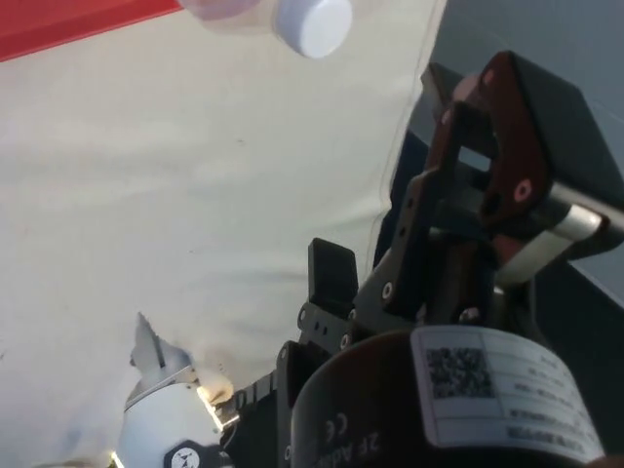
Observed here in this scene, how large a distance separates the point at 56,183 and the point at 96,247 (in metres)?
0.101

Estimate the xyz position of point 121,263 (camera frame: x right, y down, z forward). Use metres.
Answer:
(-0.209, 0.021, 0.645)

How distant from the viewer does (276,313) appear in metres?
0.972

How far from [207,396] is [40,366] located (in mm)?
294

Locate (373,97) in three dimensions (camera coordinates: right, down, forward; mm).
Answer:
(74, -182, 735)

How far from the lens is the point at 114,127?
0.517 meters

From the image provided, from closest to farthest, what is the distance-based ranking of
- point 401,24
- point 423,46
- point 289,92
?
1. point 289,92
2. point 401,24
3. point 423,46

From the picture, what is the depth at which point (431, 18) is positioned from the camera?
70.1 cm

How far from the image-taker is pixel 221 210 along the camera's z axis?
0.690 meters

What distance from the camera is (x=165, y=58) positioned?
50.3cm

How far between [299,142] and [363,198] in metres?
0.217

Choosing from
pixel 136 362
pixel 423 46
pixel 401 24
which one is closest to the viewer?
pixel 401 24

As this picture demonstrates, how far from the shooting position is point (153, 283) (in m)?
0.704

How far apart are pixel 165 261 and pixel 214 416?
33.1 centimetres

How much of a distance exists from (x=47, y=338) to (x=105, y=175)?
221mm

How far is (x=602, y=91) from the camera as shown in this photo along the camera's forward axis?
1.256 m

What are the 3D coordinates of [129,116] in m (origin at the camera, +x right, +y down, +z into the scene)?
(-0.161, -0.112, 0.520)

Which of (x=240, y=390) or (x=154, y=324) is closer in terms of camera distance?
(x=154, y=324)

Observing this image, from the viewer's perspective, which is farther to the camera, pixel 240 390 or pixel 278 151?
pixel 240 390

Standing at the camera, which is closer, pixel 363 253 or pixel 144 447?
pixel 144 447

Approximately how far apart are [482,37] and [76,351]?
1268mm

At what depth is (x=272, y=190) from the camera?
2.391 feet

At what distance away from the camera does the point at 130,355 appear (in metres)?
0.780
